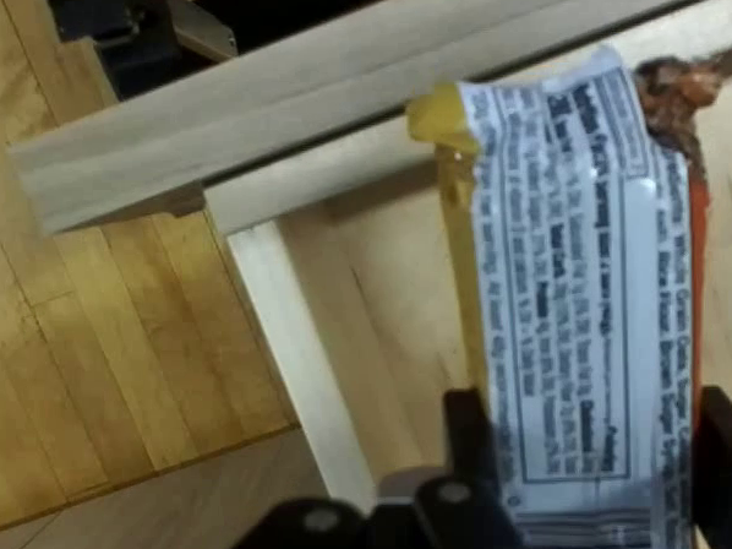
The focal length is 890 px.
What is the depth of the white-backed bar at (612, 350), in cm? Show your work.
True size ≈ 3.6 cm
Edges: (477, 385), (696, 330)
Size in the image = √((696 - 477)² + (385 - 330)²) = 226 px
Depth = focal length × true size / size in the image = 890 × 3.6 / 226 = 14.2 cm
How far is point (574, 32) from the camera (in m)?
0.181
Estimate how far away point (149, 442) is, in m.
1.055
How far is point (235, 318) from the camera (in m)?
1.019
